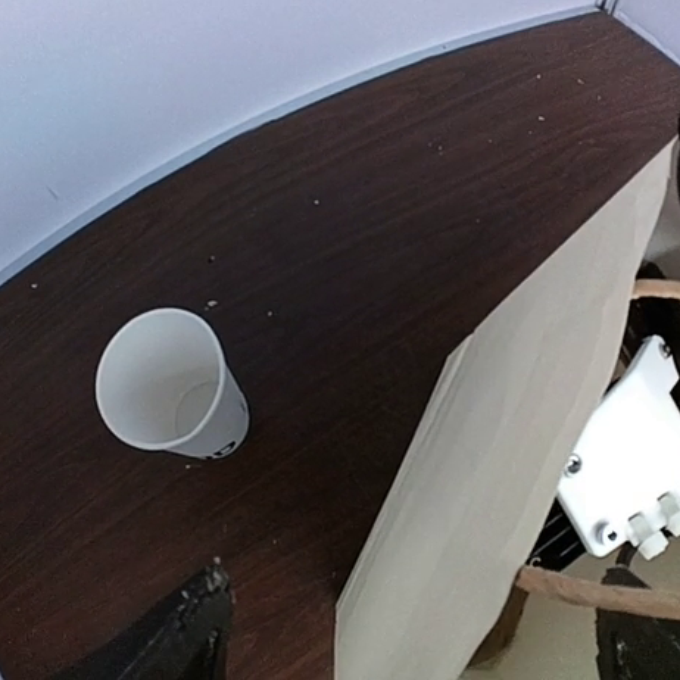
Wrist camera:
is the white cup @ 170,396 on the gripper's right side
no

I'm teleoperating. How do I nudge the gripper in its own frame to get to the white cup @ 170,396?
left 0.186 m, down 0.093 m, forward 0.232 m

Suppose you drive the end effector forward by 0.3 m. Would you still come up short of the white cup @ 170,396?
no

